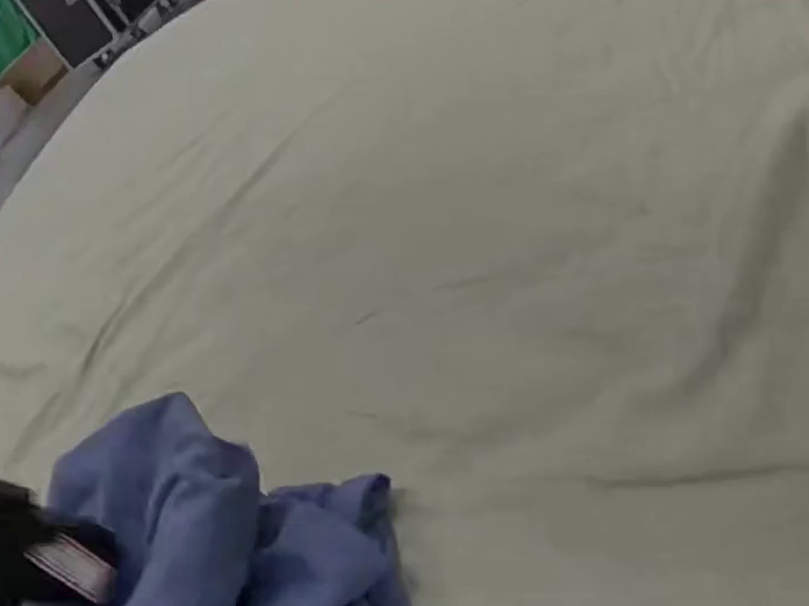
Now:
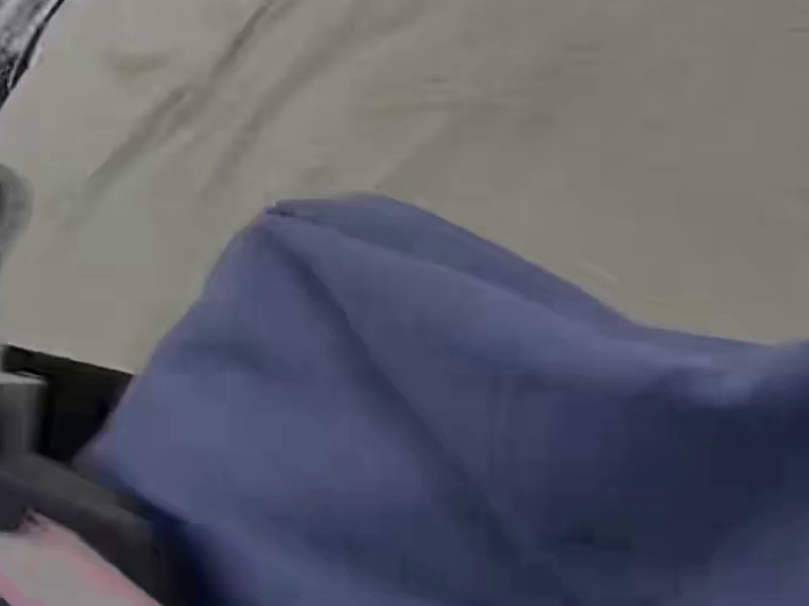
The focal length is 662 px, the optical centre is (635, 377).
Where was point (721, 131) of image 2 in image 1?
[319, 390]
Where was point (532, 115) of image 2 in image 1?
[244, 397]
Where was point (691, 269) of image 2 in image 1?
[305, 461]
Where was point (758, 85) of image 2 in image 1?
[336, 360]
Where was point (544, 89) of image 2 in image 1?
[248, 381]
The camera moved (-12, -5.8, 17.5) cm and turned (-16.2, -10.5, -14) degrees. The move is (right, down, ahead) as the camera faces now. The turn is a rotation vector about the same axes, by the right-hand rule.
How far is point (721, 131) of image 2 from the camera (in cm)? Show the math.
In image 1: (319, 390)
Lens distortion: too large to triangulate
Depth by eye ≈ 17.4 cm
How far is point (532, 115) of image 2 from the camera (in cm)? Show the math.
In image 1: (244, 397)
Lens distortion: too large to triangulate
Depth by eye ≈ 19.9 cm
